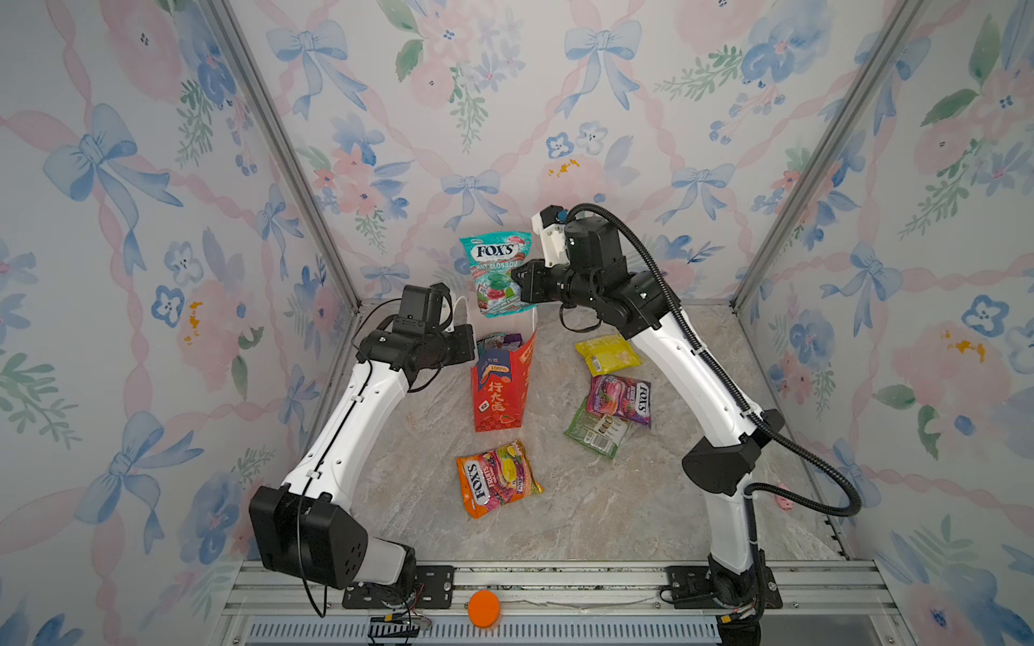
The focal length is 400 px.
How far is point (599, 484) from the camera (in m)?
0.881
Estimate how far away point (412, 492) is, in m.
0.871
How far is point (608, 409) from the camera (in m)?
0.968
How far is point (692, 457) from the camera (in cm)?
54.6
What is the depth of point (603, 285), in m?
0.528
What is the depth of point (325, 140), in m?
0.892
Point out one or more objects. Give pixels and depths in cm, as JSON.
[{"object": "aluminium front rail frame", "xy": [617, 606], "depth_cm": 73.7}, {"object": "orange round cap", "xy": [486, 605], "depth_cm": 65.3}]
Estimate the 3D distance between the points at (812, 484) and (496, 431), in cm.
74.1
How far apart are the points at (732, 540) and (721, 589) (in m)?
0.124
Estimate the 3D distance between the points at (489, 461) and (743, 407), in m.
0.546
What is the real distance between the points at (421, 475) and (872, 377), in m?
0.948
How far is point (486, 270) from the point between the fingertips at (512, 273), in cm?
6.0
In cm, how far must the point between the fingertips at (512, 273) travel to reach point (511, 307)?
7.0
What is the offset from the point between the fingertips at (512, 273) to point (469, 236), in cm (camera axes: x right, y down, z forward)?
-8.0, -7.3, 2.8
